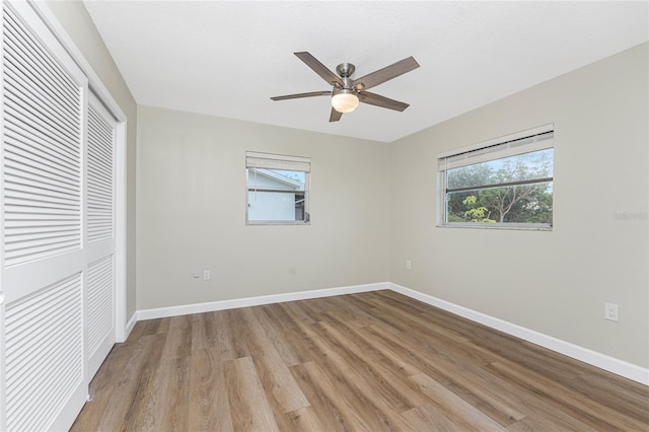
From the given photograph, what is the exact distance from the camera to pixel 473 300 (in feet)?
10.5

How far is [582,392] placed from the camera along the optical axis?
1863 mm

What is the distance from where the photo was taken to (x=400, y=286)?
4.33m

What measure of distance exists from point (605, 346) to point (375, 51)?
2.88 meters

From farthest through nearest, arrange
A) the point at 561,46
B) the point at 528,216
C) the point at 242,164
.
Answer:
1. the point at 242,164
2. the point at 528,216
3. the point at 561,46

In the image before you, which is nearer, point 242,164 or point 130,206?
point 130,206

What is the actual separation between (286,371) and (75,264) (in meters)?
1.53

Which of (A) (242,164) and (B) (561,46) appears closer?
(B) (561,46)

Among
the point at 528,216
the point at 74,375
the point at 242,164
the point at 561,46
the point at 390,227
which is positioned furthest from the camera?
the point at 390,227

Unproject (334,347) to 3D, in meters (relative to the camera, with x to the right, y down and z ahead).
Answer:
(0.09, 1.18, 2.51)

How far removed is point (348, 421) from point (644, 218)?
2.48 metres

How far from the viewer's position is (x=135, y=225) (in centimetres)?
309

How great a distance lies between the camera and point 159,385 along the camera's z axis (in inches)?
75.3

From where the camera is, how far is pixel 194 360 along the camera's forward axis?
2.26 m

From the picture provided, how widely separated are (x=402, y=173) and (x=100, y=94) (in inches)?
144

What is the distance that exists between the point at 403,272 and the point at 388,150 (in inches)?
78.0

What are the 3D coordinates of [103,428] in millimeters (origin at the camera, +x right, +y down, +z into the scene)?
(-1202, 1158, 1521)

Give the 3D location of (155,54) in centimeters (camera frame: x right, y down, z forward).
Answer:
(-132, -127, 219)

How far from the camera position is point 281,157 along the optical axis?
3844 millimetres

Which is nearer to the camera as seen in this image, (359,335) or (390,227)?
(359,335)

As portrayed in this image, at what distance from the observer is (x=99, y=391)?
1.83m

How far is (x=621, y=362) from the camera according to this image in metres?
2.08

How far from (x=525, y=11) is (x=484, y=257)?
2.26 metres
